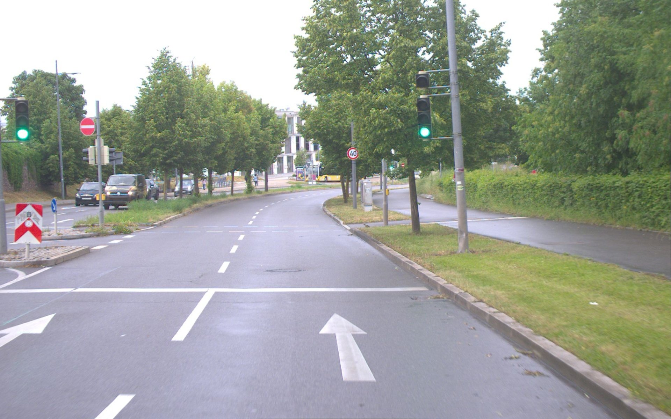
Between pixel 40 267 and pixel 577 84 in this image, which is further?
pixel 577 84

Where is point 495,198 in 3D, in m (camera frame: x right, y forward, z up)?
(6.64, 48.93, 0.27)

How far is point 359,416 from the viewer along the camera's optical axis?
7.55 metres

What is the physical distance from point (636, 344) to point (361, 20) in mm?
20846

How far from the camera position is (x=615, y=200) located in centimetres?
3196

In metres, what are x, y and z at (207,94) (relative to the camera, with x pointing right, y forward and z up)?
(-7.20, 68.30, 6.29)

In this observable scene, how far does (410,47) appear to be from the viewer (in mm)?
29495

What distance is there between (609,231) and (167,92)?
37103 mm

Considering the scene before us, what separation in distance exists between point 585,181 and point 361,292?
20.3 metres

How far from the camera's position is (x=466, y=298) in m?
15.1

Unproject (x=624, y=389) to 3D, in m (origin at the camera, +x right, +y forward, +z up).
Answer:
(1.95, 8.03, -1.23)

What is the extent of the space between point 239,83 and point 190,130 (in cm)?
1880

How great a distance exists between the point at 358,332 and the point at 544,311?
2.05 metres

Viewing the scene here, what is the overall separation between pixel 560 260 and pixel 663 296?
5.82 m

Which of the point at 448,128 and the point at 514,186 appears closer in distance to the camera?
the point at 448,128

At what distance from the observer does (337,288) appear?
16.5 meters

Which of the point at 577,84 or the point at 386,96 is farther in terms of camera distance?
the point at 577,84

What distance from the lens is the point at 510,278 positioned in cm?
1623

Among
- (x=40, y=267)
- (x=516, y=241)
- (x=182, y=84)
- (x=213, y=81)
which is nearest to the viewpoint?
(x=40, y=267)

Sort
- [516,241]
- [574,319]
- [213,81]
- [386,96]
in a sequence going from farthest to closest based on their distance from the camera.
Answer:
[213,81], [386,96], [516,241], [574,319]

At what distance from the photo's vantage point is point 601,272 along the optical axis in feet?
53.5

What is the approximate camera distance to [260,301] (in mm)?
14812

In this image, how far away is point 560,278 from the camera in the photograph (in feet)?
52.2
